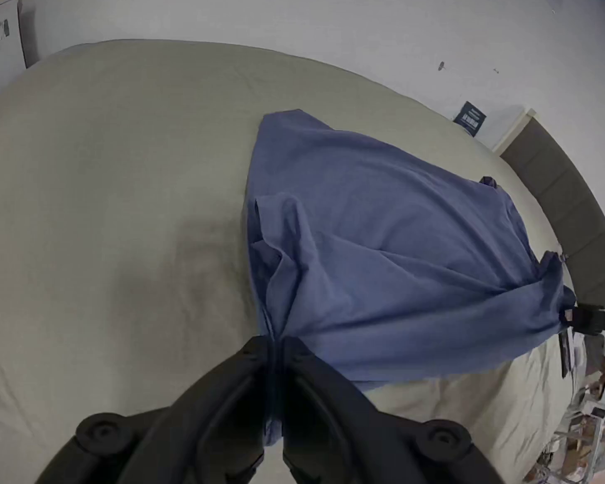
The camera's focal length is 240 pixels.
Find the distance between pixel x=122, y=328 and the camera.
12.7 centimeters

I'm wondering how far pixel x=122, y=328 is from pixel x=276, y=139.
24.7 centimeters

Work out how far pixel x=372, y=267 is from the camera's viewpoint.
20.1 centimeters

